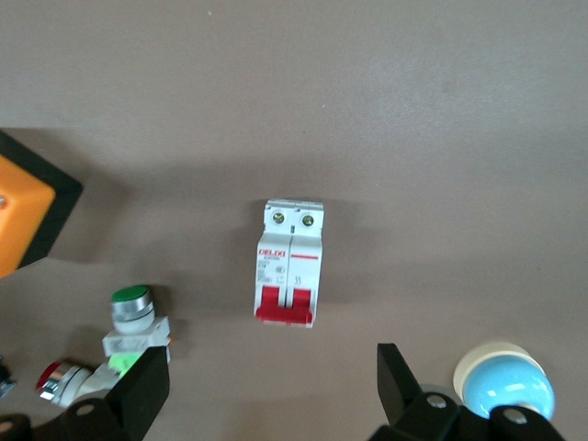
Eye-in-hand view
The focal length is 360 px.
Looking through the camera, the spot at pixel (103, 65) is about 243mm away.
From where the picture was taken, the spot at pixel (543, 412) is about 246mm away.
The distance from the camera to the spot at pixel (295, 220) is 218mm.
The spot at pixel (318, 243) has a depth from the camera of 211mm.
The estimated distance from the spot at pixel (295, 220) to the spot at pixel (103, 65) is 172mm.
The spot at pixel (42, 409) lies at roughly 311mm from the camera.
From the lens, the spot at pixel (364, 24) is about 229mm away.
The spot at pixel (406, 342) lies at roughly 278mm from the camera.
